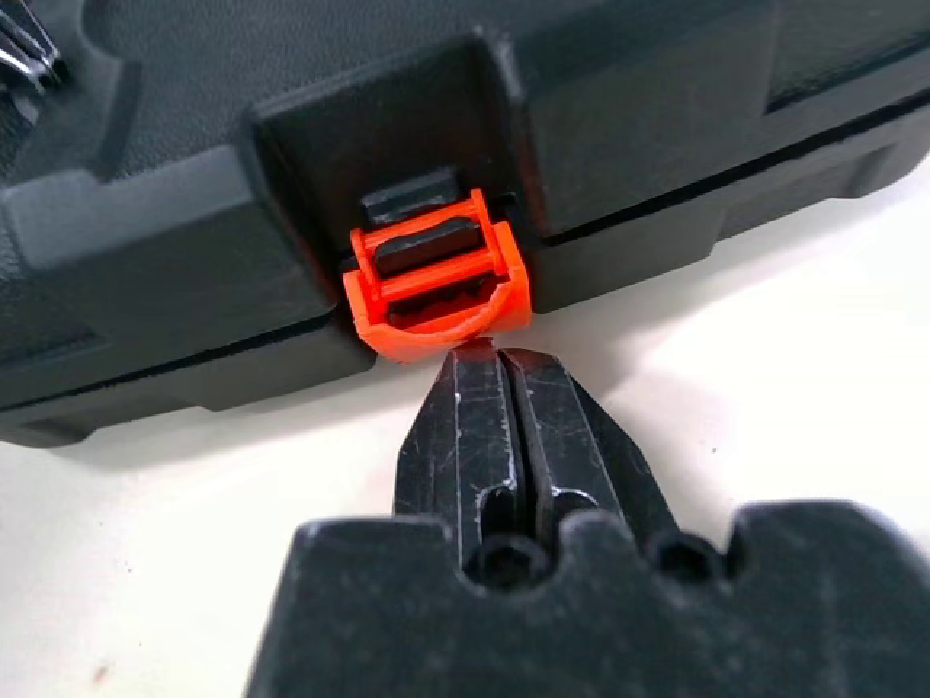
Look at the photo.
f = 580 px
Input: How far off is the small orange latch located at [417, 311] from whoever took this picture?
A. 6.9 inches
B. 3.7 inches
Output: B
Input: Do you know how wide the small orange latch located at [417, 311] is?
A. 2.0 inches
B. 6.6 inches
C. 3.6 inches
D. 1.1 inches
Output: D
